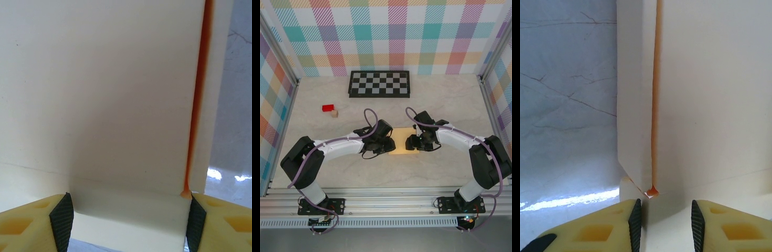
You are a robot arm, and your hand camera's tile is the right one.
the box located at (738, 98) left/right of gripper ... Right.
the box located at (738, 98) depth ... 10.3 cm.
